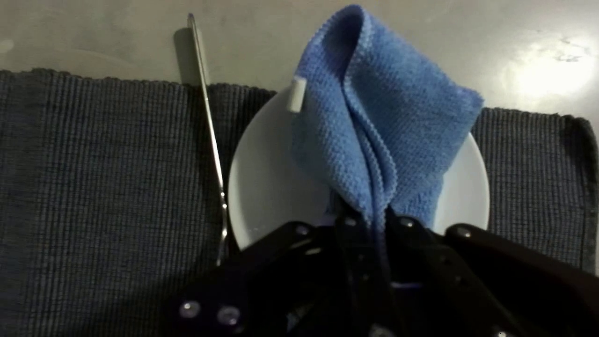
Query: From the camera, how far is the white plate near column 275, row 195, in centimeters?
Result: Around 18.7 cm.
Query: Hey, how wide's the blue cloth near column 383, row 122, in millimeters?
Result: The blue cloth near column 383, row 122: about 82 mm.
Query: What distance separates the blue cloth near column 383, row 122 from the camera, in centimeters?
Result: I'd estimate 14.5 cm.
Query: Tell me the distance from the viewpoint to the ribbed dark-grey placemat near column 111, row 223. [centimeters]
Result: Close to 19.3 cm.
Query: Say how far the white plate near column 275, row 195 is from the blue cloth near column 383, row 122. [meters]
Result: Estimated: 0.073 m.
